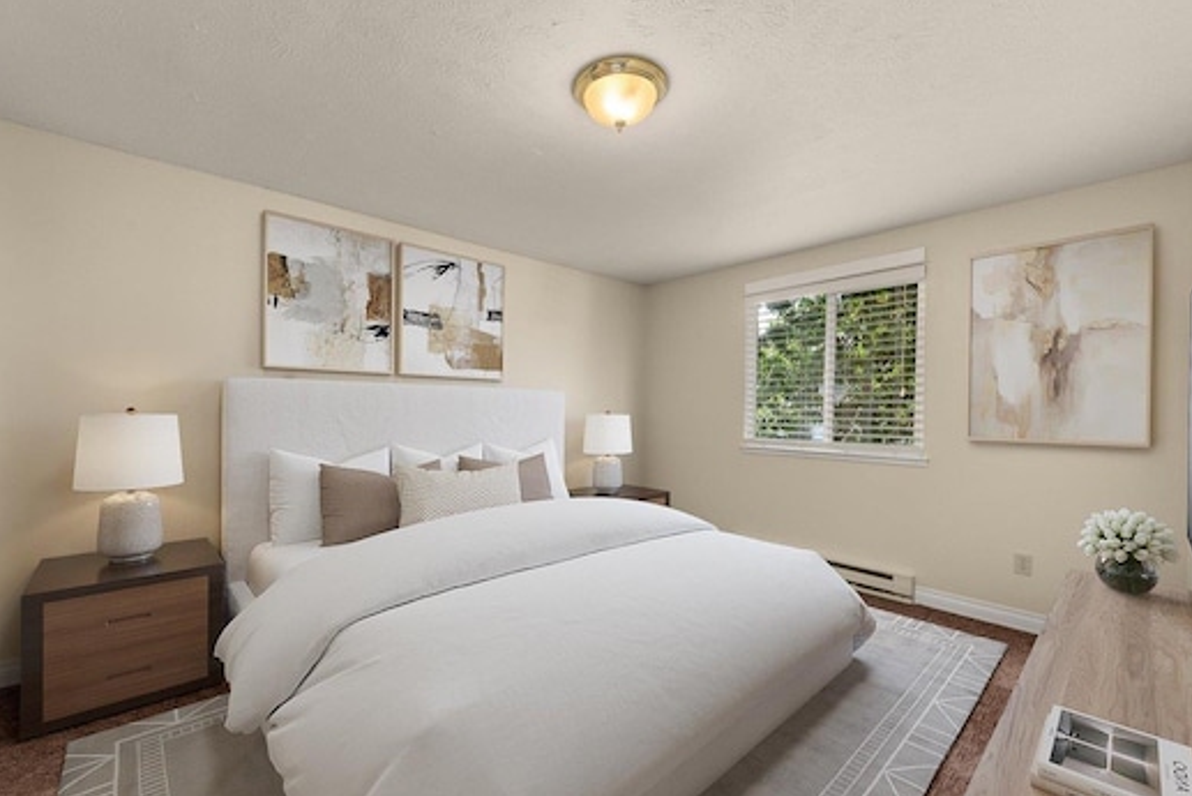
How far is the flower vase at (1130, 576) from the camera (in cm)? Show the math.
Opposite edges: (1098, 577), (1158, 577)
Actual size ≈ 21.4 cm
Size in the image = 1158 - 1098 = 60 px
Focal length ≈ 550 px
Depth = focal length × actual size / size in the image = 550 × 21.4 / 60 = 196.2 cm
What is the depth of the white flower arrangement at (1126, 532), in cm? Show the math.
Opposite edges: (1077, 541), (1177, 542)
Actual size ≈ 35.3 cm
Size in the image = √((1177 - 1077)² + (542 - 541)²) = 100 px
Depth = focal length × actual size / size in the image = 550 × 35.3 / 100 = 194.2 cm
